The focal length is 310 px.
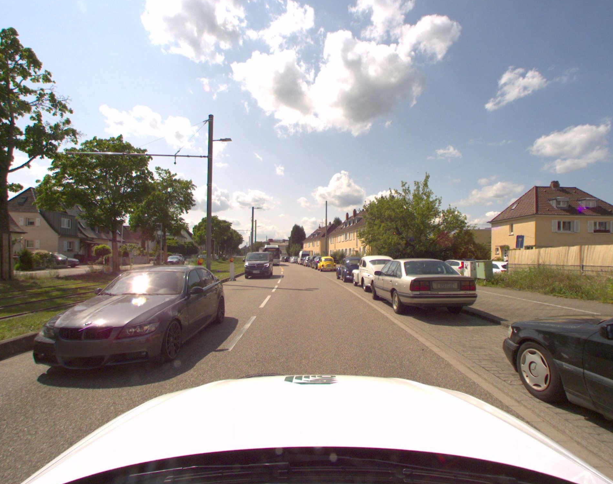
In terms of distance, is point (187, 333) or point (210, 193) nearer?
point (187, 333)

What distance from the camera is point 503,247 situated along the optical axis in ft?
133

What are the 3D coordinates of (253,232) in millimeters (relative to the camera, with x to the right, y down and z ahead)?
(-7782, -1322, 46369)

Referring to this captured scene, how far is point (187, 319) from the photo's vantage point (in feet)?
17.1

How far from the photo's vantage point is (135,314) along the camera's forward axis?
4.37 metres

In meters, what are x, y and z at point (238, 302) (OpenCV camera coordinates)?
(-2.37, 2.08, 10.79)

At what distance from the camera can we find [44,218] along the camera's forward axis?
124 ft

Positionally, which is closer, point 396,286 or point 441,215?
point 396,286

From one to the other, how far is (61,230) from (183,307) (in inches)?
1722

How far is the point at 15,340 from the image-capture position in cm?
513

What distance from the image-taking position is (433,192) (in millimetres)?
36735

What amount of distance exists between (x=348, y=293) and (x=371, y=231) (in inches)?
980

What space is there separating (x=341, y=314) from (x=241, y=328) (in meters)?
2.71

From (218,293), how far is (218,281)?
592mm

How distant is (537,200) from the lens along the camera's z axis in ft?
120

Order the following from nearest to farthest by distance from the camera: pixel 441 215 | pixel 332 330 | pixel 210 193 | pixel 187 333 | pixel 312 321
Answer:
pixel 187 333, pixel 332 330, pixel 312 321, pixel 210 193, pixel 441 215

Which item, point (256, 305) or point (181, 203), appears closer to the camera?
point (256, 305)

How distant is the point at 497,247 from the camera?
41827 millimetres

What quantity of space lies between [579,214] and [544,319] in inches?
1673

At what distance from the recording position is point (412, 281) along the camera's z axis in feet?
23.9

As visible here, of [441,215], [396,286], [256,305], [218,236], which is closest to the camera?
[396,286]

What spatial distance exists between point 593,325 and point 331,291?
11.4 meters

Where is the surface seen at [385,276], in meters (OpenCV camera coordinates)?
(2.49, 1.08, 9.95)
